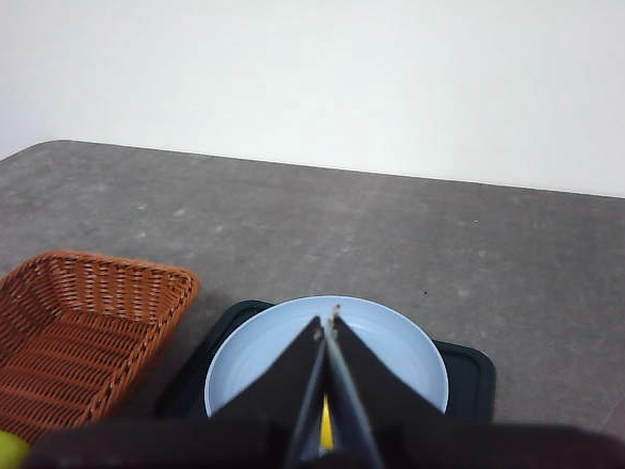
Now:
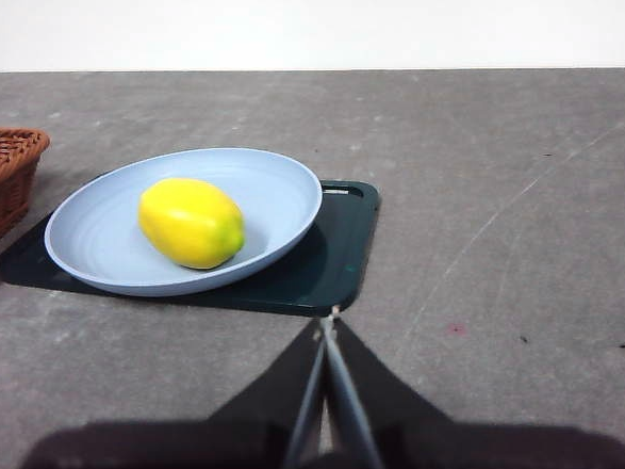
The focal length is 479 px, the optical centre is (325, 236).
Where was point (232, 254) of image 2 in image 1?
hidden
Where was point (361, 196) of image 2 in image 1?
[478, 370]
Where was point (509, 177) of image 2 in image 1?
[622, 358]
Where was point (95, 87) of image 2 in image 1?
[211, 179]
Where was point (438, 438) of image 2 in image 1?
on the gripper
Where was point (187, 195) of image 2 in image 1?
hidden
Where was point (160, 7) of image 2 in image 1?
[276, 110]
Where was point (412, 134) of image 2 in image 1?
[519, 282]
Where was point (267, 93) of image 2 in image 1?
[371, 204]
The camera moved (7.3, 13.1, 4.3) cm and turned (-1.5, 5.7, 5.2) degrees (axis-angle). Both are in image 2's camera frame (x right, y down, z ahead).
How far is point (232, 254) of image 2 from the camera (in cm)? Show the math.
Match in image 1: hidden, so can't triangulate
Depth by eye: about 32.4 cm
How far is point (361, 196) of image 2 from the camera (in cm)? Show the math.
Match in image 1: (478, 370)
Lens distortion: small
Without the rotation = (478, 370) rotated by (1.5, -5.7, -5.2) degrees = (437, 341)
Parallax in y = 341 - 196 = 145 px
Pixels from centre = 341 - 236 = 105 px
Depth = (focal length * move down - pixels from centre * move ahead) / parallax = (479 * 13.1 - 105 * 4.3) / 145 = (6274.9 - 451.5) / 145 = 5823.4 / 145 = 40.2 cm
